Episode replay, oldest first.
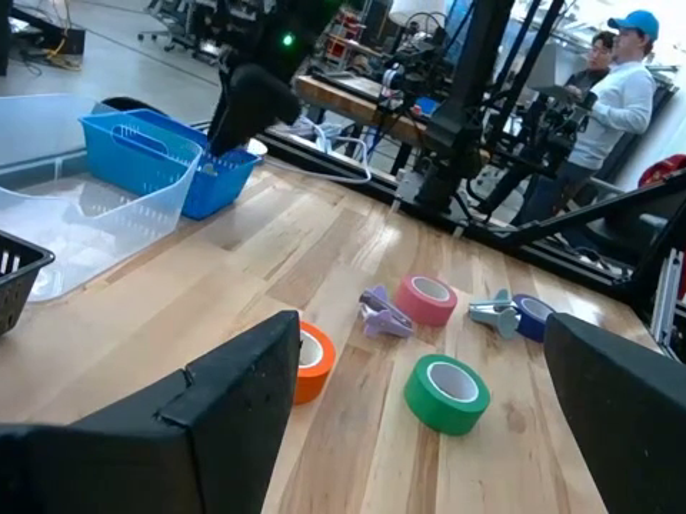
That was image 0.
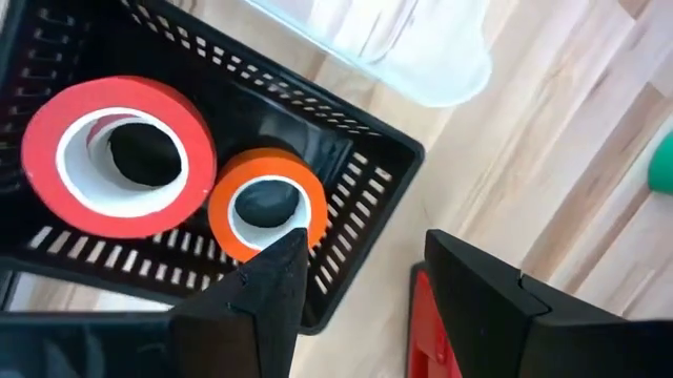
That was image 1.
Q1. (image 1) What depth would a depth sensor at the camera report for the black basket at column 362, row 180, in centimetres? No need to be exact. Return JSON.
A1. {"result_cm": 18}

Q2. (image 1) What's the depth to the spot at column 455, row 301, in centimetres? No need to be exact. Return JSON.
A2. {"result_cm": 9}

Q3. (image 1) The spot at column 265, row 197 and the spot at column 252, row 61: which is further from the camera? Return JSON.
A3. {"result": "spot at column 265, row 197"}

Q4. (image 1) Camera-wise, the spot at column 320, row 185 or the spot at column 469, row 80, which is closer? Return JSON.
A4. {"result": "spot at column 320, row 185"}

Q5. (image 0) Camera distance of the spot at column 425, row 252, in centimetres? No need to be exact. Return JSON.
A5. {"result_cm": 64}

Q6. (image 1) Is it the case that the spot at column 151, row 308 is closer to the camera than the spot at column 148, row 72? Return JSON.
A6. {"result": false}

